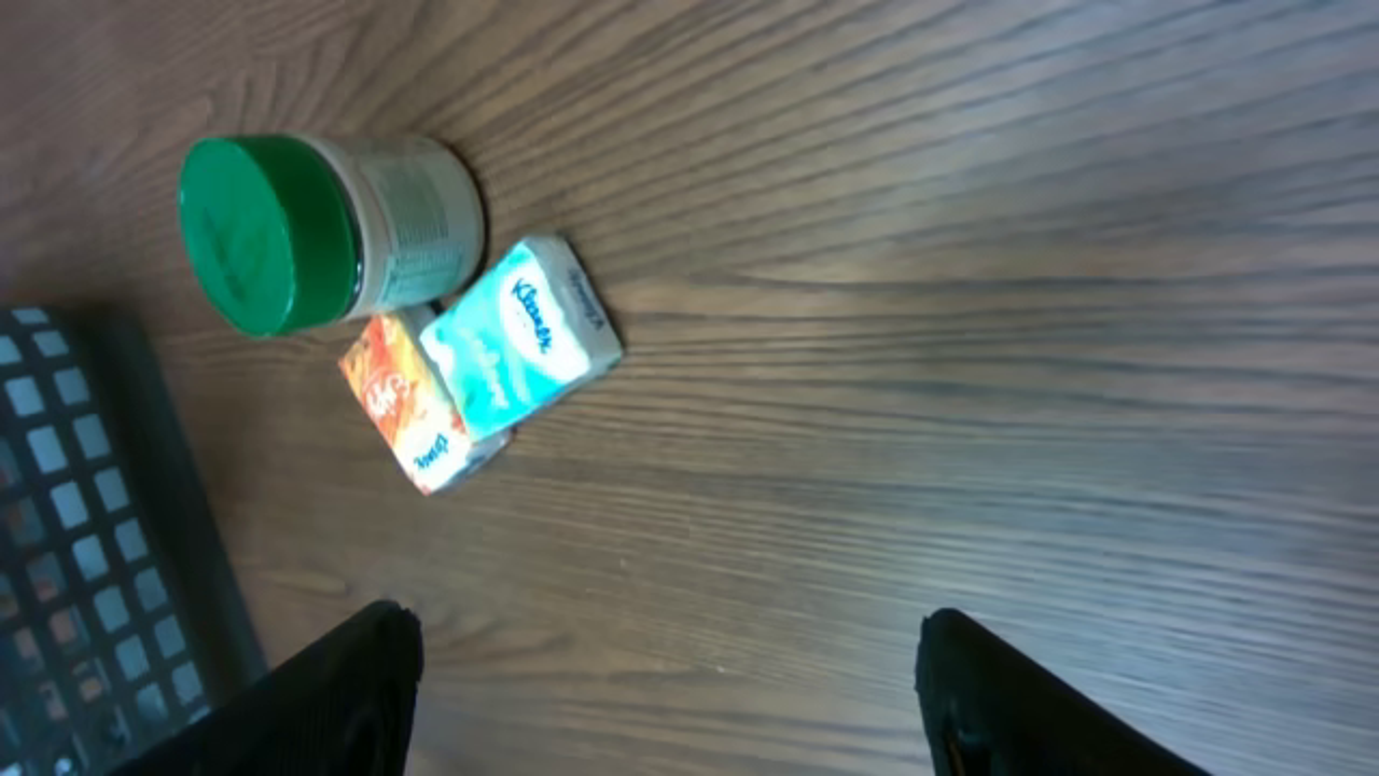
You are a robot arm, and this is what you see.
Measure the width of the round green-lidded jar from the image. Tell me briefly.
Probably around 6.0 centimeters.
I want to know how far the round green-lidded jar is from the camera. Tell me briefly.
Somewhere near 22.4 centimeters.
